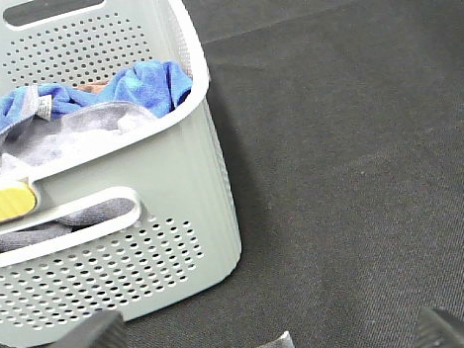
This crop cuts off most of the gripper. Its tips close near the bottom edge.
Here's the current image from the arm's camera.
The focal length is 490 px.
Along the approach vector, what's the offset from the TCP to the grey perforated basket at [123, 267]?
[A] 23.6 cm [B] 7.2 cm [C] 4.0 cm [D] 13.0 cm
[A] 23.6 cm
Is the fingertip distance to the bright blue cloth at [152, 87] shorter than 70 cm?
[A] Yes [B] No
[A] Yes
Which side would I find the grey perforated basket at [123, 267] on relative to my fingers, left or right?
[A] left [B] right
[A] left
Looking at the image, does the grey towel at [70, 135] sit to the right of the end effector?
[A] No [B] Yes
[A] No
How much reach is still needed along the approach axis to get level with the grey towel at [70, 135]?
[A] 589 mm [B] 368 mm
[B] 368 mm
